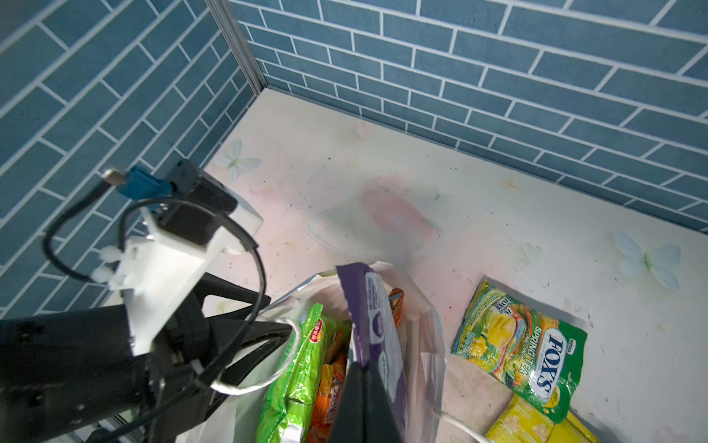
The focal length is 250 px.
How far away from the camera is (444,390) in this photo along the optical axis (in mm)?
398

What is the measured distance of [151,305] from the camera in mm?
124

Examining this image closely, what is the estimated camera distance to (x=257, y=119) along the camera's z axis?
0.64m

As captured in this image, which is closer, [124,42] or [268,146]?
[124,42]

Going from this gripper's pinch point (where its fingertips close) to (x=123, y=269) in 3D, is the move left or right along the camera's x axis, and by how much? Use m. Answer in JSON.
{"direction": "left", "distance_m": 0.116}

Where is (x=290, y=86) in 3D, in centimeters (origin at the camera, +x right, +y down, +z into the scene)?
(-18.0, -35.7, 66.4)

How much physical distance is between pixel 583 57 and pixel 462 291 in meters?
0.36

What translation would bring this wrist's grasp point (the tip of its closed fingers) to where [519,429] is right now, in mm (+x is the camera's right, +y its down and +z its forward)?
(228, 212, 254)

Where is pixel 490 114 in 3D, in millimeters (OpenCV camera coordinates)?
(253, -202, 471)

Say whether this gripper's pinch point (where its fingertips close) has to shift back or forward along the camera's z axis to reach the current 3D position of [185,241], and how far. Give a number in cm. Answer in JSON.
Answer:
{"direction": "forward", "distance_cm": 3.5}

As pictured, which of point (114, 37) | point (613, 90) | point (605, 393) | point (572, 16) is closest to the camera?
point (572, 16)

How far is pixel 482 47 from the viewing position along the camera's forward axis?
384 mm

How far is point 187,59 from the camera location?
0.52 meters

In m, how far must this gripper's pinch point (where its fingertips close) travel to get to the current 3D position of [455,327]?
0.39

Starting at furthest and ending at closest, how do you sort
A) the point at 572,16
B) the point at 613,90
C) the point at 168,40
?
the point at 168,40 → the point at 613,90 → the point at 572,16

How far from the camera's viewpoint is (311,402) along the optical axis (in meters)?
0.23

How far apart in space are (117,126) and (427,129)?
619 mm

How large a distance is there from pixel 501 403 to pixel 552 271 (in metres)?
0.23

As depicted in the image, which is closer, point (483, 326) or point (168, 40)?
point (483, 326)

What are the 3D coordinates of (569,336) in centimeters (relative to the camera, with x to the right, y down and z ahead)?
(32.7, 15.3, 38.3)

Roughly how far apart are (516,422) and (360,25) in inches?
25.17

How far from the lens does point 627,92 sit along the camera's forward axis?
1.120ft

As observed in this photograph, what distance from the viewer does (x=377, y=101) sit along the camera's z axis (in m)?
0.57

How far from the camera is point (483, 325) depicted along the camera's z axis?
40.2 centimetres

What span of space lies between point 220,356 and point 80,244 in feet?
1.85

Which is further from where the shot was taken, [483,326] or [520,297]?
[520,297]

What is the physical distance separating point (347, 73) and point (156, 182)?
1.708 ft
